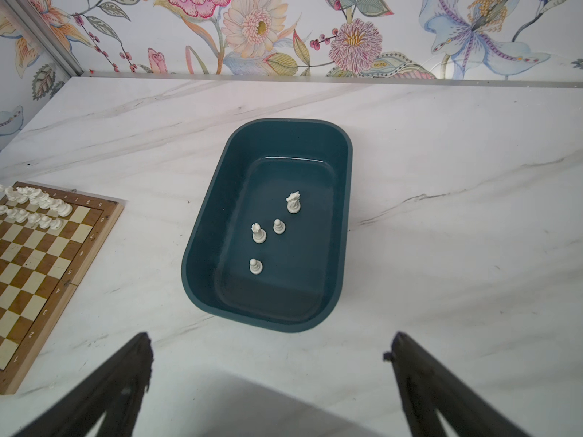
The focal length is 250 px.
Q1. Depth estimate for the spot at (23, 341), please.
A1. about 271 mm

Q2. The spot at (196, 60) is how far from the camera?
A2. about 524 mm

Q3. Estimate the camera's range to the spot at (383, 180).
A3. about 350 mm

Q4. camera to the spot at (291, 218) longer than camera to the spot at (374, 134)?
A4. no

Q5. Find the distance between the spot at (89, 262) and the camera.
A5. about 318 mm

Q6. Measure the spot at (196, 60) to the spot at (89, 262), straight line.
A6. about 451 mm

